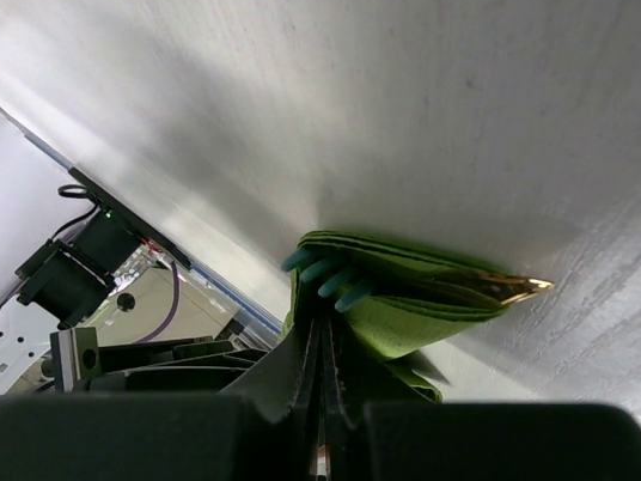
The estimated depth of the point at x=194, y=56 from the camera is 94 millimeters.
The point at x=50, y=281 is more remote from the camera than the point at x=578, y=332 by 418 millimeters.
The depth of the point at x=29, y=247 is 842 millimeters.
